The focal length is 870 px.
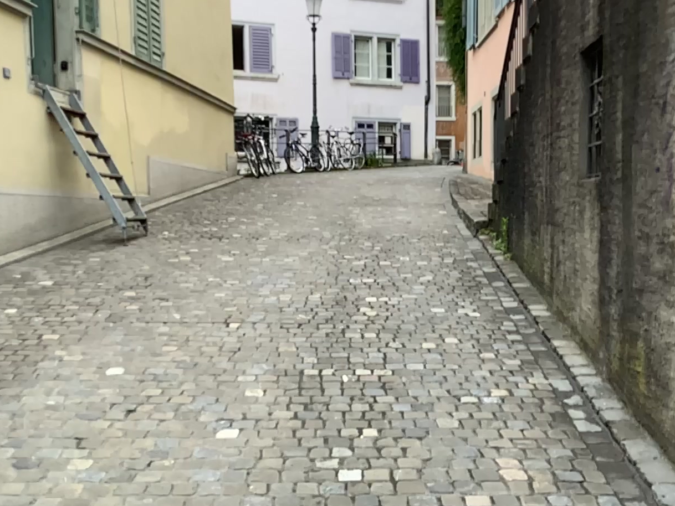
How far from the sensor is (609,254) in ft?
14.0

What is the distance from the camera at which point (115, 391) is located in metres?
4.43

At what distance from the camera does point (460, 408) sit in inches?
165

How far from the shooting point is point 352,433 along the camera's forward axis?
12.7ft

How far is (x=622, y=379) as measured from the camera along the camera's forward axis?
4062 mm

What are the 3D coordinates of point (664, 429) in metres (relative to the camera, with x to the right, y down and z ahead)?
(1.32, 0.71, 3.47)

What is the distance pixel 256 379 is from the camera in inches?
182

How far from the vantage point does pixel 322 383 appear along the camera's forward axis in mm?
4542

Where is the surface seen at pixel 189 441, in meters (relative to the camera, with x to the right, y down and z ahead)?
(-0.63, 0.80, 3.77)

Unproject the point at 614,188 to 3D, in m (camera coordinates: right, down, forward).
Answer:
(1.35, -0.31, 4.20)

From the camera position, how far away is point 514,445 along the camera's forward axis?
3.74 meters

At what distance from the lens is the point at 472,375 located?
467 centimetres
